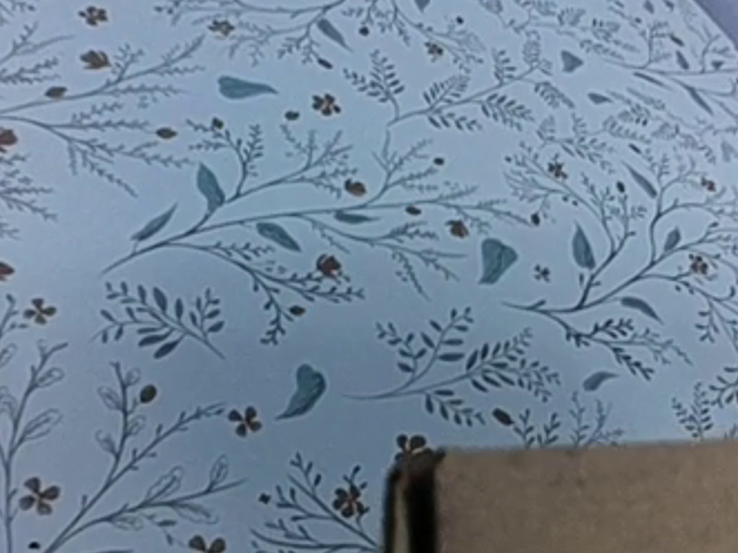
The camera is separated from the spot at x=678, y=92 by 22.3 inches.
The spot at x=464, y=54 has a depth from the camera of 19.1 inches.
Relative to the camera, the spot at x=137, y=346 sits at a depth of 11.4 inches.
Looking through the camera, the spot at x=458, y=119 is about 17.3 inches away.
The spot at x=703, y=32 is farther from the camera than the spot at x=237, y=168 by 12.1 inches.
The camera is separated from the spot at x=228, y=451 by 10.8 inches.
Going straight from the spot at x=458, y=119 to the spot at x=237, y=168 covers 5.7 inches.
